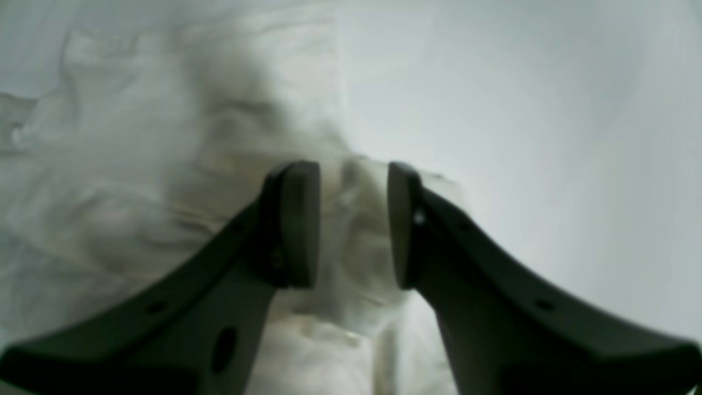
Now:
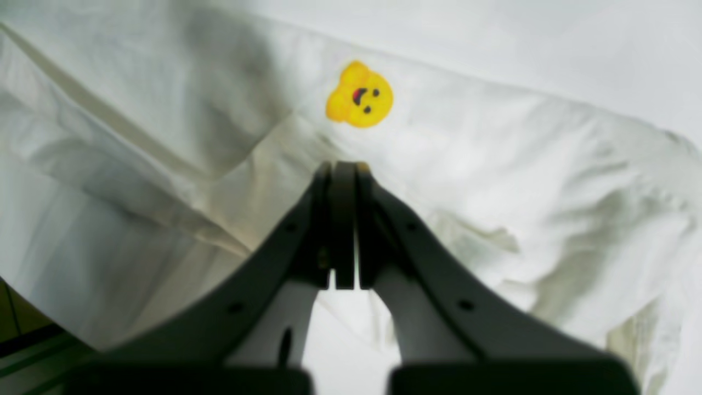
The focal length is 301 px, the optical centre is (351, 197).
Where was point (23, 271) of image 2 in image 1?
out of view
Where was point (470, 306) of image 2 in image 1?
on the gripper
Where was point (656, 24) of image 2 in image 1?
[422, 55]
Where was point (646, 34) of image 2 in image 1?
[415, 66]
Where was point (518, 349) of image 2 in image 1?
on the gripper
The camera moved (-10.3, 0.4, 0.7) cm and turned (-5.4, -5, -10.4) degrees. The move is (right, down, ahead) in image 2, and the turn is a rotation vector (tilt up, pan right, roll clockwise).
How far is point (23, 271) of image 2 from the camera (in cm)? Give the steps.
In image 1: out of view, so can't triangulate
Depth by eye ≈ 20.7 cm
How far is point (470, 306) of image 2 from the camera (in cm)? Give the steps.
In image 1: it moves with the camera, so can't triangulate
Depth by eye ≈ 5.8 cm
